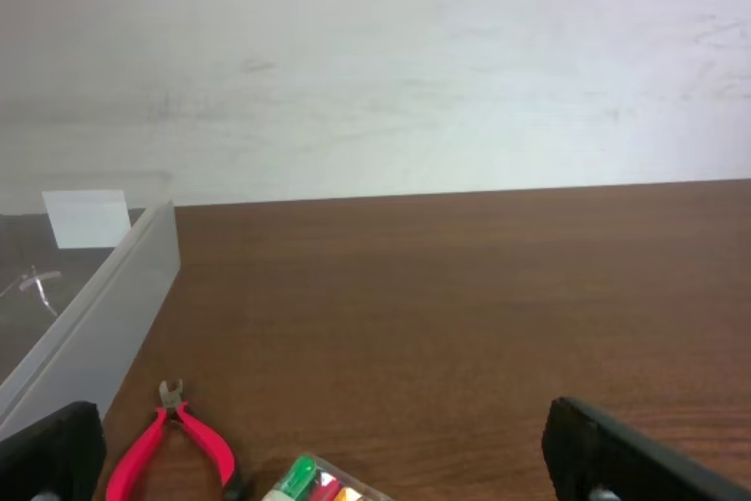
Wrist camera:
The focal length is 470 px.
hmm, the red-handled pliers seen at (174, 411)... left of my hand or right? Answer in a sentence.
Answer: I'm going with left.
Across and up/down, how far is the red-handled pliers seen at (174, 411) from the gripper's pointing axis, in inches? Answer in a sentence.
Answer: It's 4.0 inches to the left and 6.1 inches down in the gripper's frame.
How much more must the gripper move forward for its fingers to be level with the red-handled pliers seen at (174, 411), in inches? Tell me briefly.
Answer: Roughly 6.4 inches ahead of the tips.
